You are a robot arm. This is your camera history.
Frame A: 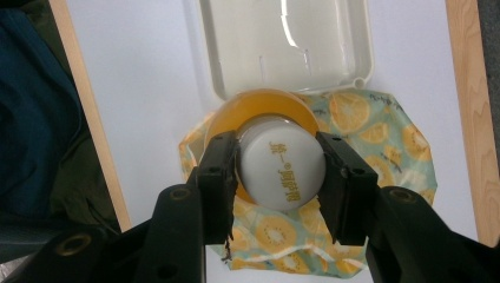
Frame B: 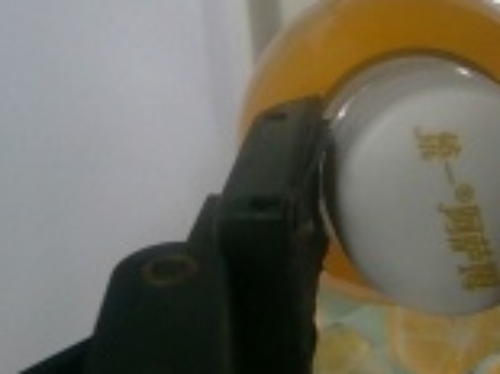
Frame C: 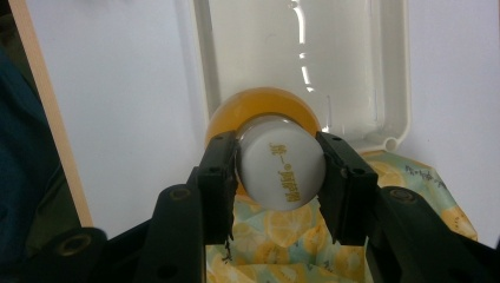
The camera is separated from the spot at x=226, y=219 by 7.9 cm.
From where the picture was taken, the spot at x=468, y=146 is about 31.3 cm away.
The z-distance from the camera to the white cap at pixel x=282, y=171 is 9.0 cm.
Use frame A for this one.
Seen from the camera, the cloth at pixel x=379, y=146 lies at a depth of 31.0 cm.
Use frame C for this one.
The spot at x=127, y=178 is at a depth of 27.7 cm.
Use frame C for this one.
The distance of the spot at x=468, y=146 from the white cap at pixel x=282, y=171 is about 34.1 cm.
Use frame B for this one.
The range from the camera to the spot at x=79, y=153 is 31.6 cm.
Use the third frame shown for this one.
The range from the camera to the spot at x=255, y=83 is 27.3 cm.
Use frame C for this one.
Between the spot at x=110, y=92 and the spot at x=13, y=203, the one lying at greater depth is the spot at x=13, y=203.
